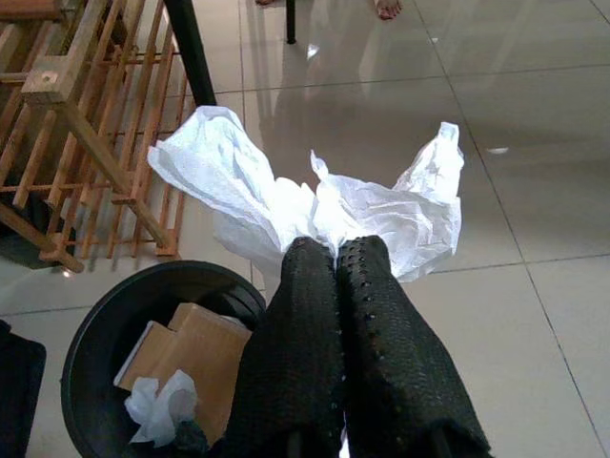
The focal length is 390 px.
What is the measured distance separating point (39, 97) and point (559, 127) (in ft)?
3.26

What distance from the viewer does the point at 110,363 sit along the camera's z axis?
0.50 metres

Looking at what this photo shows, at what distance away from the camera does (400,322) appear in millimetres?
61

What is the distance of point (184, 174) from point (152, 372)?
505 millimetres

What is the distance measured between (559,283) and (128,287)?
746mm

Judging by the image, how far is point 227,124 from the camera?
0.12 meters

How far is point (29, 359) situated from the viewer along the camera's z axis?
627 mm

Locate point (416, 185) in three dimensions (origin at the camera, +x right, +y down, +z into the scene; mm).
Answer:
(35, -12, 119)

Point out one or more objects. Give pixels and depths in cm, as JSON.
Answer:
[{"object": "crumpled white paper wad", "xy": [315, 215], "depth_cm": 10.9}, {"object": "round black rubbish bin", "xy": [100, 323], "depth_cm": 47.1}]

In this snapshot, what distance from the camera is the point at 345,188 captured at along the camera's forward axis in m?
0.12

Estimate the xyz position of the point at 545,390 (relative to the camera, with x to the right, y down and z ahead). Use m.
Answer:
(0.410, 0.279, 0.636)

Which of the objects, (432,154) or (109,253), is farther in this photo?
(109,253)

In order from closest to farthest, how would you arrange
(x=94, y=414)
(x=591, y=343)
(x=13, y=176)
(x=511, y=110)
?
(x=94, y=414), (x=13, y=176), (x=591, y=343), (x=511, y=110)

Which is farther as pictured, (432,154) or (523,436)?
(523,436)

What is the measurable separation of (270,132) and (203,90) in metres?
0.37

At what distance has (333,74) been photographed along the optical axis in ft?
3.16

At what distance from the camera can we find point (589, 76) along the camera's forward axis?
0.94 m

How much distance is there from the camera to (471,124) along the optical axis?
34.81 inches
